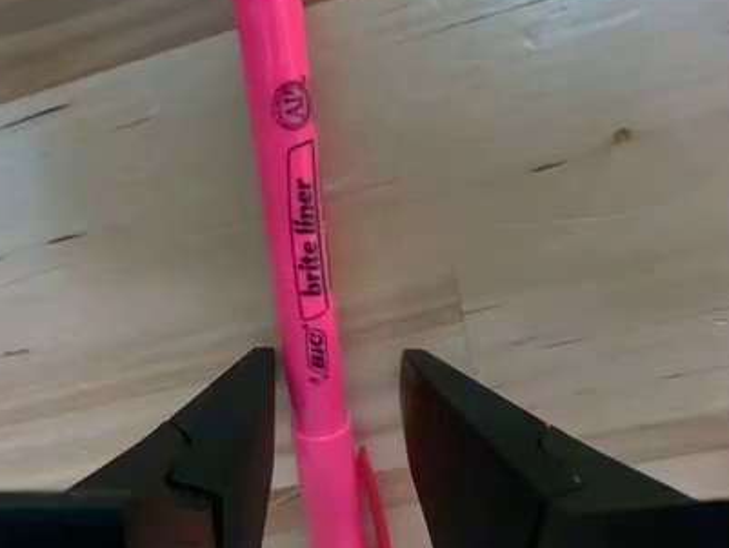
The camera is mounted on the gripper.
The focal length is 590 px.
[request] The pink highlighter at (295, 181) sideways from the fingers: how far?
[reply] left 0.010 m
